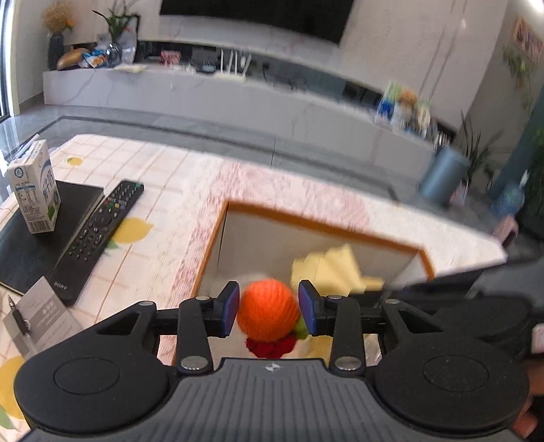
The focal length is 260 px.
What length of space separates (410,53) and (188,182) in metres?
1.785

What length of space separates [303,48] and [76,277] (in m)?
1.749

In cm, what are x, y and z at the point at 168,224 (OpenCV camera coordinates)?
(-14.7, 0.5, 35.3)

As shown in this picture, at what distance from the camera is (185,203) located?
392 mm

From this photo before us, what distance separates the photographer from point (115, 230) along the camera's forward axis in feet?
1.040

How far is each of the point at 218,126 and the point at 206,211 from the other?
1325mm

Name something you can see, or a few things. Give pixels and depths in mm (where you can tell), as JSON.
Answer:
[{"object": "dark notebook", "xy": [18, 243]}, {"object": "orange-rimmed white box", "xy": [324, 226], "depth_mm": 253}, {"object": "pen", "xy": [18, 318]}, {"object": "black remote", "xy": [99, 232], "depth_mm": 294}, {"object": "milk carton", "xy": [36, 186]}, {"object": "orange knitted ball", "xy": [267, 315]}]

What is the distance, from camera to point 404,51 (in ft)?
4.389

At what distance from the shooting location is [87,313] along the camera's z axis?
222 mm

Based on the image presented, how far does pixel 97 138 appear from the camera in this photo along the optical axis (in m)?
0.471

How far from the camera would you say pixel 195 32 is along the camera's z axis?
1.384 metres

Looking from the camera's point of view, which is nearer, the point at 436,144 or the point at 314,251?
the point at 314,251

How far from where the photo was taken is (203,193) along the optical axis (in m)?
0.421

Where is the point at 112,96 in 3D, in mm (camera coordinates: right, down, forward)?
(-1107, -873, 1432)

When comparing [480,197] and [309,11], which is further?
[480,197]

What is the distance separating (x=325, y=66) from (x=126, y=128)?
1.328m

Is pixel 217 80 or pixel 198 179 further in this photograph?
pixel 217 80

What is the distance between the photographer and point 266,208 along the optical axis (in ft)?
0.806
